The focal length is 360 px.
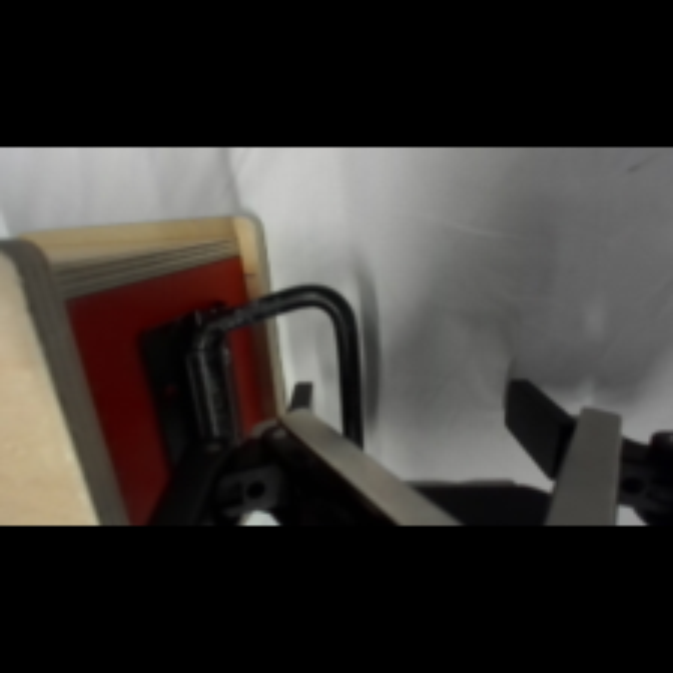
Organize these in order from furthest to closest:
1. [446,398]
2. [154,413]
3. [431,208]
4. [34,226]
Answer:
[34,226], [446,398], [431,208], [154,413]

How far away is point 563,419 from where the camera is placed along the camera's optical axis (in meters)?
0.11

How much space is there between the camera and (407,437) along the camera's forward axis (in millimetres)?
180

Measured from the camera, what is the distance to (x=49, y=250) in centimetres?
20.0

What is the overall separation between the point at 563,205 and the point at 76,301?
6.14 inches

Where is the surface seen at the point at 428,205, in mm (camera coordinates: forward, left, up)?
(143, -35, 53)

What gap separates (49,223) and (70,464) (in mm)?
181

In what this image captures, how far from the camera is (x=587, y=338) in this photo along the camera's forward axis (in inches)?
5.52

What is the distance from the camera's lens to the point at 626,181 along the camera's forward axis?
0.12 m

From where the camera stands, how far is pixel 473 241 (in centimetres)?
14.2

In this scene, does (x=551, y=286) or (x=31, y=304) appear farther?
(x=551, y=286)

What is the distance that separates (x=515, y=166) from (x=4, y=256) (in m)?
0.15

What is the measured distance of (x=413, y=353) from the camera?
0.16 meters

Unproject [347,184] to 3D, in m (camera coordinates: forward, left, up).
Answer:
(0.150, -0.004, 0.065)

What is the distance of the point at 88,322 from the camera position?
0.317ft

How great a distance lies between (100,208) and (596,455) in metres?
0.24

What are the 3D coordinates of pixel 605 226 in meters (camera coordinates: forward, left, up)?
(0.127, -0.093, 0.040)

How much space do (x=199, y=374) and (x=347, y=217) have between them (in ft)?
0.28

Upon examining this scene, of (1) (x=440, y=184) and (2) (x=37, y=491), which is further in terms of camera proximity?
(1) (x=440, y=184)

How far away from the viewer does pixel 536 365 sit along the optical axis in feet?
0.49

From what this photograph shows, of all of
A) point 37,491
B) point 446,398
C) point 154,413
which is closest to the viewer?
point 37,491

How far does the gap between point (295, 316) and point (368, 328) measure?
0.119ft
